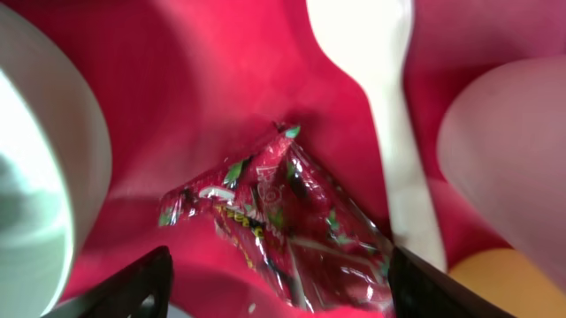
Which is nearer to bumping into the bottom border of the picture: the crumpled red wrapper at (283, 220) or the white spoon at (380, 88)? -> the crumpled red wrapper
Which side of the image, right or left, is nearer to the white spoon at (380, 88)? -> right
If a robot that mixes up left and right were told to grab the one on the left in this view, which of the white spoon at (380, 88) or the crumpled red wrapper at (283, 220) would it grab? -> the white spoon
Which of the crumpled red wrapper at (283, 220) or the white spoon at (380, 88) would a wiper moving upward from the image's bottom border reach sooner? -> the crumpled red wrapper
